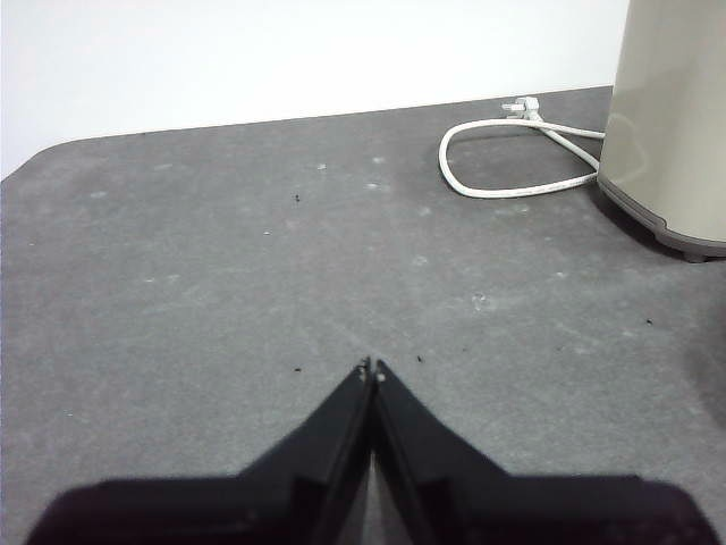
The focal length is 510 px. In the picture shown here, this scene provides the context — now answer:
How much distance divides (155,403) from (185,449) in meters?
0.042

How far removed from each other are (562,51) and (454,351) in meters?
0.607

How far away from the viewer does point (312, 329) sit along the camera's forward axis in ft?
1.120

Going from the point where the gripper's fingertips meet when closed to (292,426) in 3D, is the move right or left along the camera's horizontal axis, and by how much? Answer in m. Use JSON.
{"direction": "left", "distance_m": 0.042}

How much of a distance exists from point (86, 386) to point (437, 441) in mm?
290

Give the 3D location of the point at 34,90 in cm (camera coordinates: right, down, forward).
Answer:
(-43.9, -23.9, 67.3)

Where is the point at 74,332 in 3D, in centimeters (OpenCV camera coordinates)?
(-20.4, 4.1, 35.6)

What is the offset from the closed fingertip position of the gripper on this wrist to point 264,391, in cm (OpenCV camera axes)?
(-6.2, 4.1, 16.6)

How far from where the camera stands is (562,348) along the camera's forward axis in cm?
31.2

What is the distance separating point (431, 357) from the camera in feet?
1.028

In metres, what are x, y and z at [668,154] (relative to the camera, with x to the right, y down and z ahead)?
(0.204, -0.081, 0.356)

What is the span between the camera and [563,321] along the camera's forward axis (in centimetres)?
33.2

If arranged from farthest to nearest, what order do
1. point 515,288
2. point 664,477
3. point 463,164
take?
point 463,164 → point 515,288 → point 664,477

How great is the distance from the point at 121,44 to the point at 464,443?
73.4 centimetres

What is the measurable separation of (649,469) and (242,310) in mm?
261

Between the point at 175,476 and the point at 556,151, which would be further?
the point at 556,151

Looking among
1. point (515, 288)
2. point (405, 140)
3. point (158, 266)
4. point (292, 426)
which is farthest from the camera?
point (405, 140)

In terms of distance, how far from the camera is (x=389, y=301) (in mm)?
363

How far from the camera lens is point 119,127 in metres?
0.715

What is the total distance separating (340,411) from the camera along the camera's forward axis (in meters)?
0.101

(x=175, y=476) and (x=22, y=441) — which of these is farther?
(x=22, y=441)

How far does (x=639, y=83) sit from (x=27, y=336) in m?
0.468

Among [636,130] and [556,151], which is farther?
[556,151]

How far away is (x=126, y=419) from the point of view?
288 millimetres

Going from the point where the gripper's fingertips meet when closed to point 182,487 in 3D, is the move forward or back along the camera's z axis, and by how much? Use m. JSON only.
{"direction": "back", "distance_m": 0.076}

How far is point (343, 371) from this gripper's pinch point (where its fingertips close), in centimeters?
17.9

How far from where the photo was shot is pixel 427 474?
0.079m
